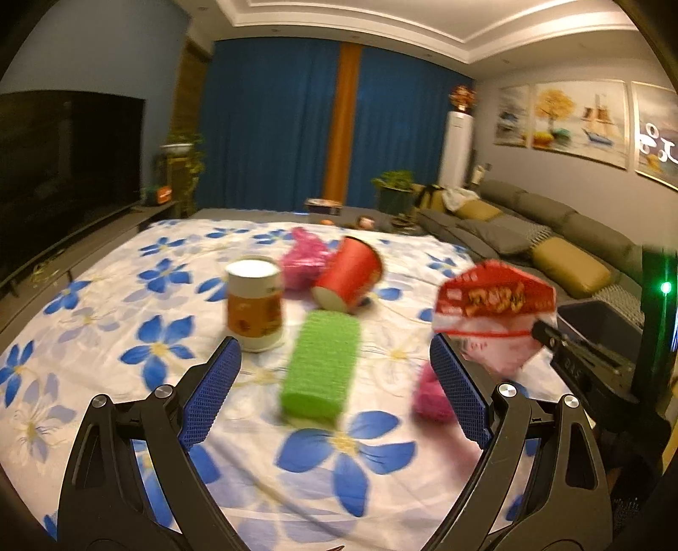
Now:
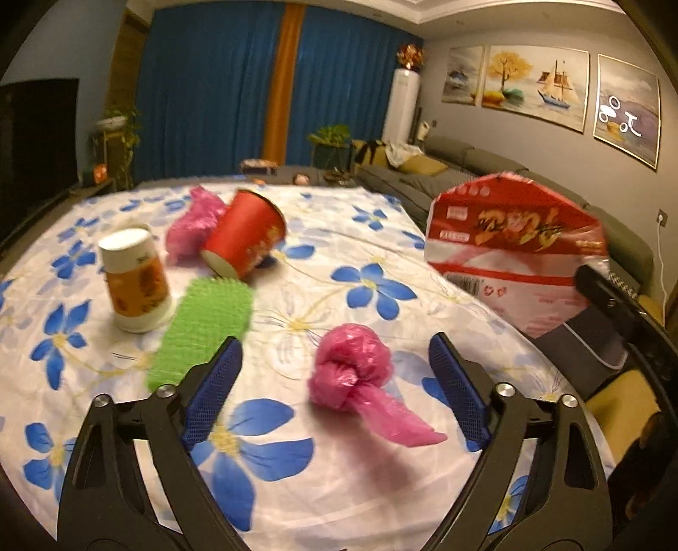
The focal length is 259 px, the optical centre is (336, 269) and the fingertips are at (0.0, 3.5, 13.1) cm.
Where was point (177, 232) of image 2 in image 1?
[284, 267]
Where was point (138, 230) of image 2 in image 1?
[264, 263]
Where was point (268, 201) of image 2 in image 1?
[373, 251]
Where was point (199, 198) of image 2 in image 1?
[304, 239]
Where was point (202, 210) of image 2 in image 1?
[309, 250]
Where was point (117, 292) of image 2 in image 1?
[240, 314]
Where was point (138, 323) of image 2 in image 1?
[255, 343]
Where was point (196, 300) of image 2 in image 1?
[317, 328]
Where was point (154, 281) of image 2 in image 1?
[277, 308]
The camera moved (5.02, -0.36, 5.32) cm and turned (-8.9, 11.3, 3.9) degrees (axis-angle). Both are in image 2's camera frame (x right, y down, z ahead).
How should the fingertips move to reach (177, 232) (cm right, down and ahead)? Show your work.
Match in image 1: (284, 267)
Lens distortion: too large to triangulate
Depth ≈ 25.2 cm
Right of the camera ≈ -18.0 cm
Down from the camera ≈ -4.2 cm
From the fingertips = (right, down, depth) - fingertips = (-18.0, -4.2, 25.2) - (0.0, 3.5, 13.1) = (-18.0, -7.7, 12.1) cm
Between the fingers? no
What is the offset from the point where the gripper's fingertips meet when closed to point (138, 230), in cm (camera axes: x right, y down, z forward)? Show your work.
Match in image 1: (264, 263)
Lens distortion: too large to triangulate
Depth ≈ 16.8 cm
Right of the camera ≈ -16.6 cm
Down from the camera ≈ -3.3 cm
From the fingertips = (right, down, depth) - fingertips = (-16.6, -3.3, 16.8) - (0.0, 3.5, 13.1) = (-16.6, -6.8, 3.7) cm
Between the fingers? no
